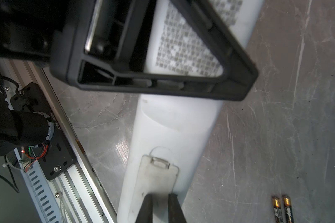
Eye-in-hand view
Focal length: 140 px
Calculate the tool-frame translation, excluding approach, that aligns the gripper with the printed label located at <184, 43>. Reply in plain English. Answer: Move 1.1 centimeters to the right and 8.8 centimeters up to align with the printed label located at <184, 43>.
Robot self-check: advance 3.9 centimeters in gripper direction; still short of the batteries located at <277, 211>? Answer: Yep.
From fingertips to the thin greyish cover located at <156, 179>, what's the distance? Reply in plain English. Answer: It's 1.6 centimeters.
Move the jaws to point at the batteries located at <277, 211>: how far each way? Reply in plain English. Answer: Translate 19.5 centimeters to the right and 14.7 centimeters down.
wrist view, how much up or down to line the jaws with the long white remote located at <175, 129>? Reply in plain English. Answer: Just 4.6 centimeters up.
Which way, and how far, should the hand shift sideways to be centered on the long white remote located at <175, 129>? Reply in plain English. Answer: 0.8 centimeters to the right.
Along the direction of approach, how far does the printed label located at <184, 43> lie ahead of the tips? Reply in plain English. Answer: It's 1.6 centimeters.
